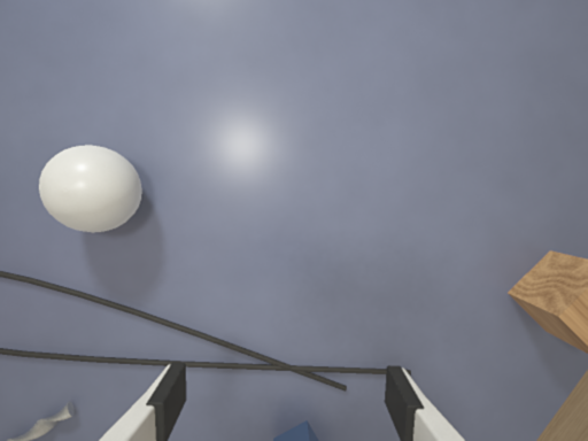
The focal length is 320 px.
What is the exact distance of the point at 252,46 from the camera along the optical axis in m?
0.232

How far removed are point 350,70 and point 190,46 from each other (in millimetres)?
119

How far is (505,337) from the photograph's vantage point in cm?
26.4

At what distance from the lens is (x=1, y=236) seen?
0.238 m

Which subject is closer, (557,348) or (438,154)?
(438,154)

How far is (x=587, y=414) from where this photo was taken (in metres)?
1.148

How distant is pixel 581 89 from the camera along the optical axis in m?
0.246

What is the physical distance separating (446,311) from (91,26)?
0.345m

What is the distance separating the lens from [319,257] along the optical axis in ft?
0.821

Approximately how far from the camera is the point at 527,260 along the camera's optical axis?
25.8 cm

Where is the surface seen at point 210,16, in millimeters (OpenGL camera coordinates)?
(-60, 147, -229)

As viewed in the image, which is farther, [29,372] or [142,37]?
[29,372]

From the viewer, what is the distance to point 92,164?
18.8cm

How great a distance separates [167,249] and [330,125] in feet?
0.515

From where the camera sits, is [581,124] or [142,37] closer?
[142,37]

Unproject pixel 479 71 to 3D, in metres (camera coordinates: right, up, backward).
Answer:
(0.141, 0.113, -0.241)

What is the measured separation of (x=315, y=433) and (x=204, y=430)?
3.60 inches
